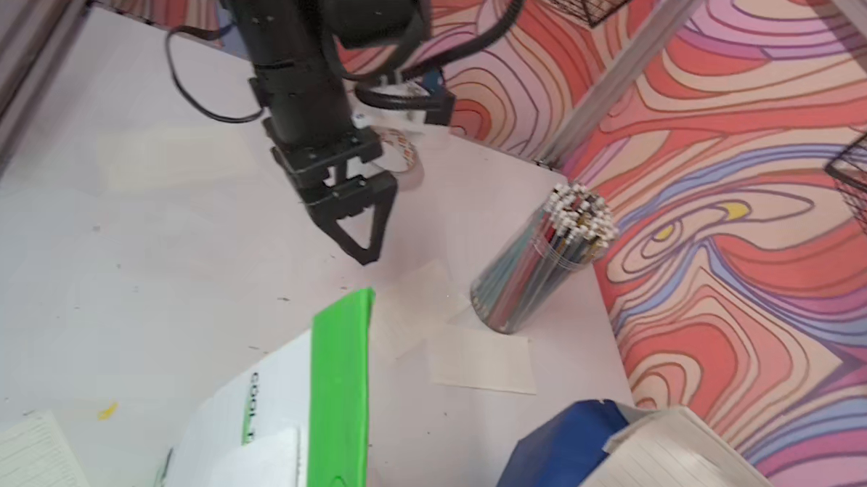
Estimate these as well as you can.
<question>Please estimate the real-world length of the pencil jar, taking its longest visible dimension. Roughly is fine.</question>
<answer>0.20 m</answer>
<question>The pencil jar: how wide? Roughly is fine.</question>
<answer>0.07 m</answer>
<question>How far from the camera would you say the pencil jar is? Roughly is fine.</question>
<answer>0.50 m</answer>
